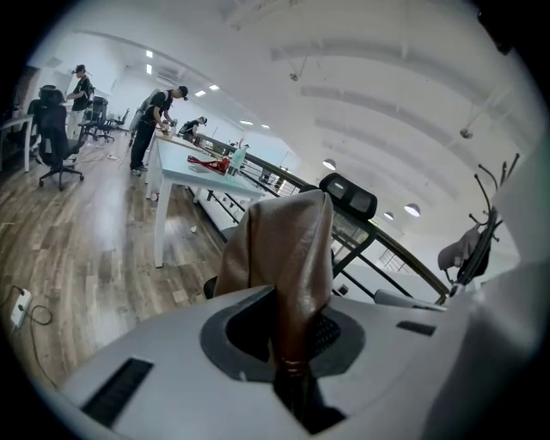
* **camera-to-point at (186, 232) distance:** 121 cm.
* **depth order the point at (328, 180) vs the point at (332, 113) - farther:** The point at (332, 113).
* **measured depth of the point at (176, 216):** 130 cm.
* **farther from lens, the point at (169, 161) or the point at (380, 184):** The point at (380, 184).
* **the point at (210, 256) depth from viewpoint:** 114 cm.
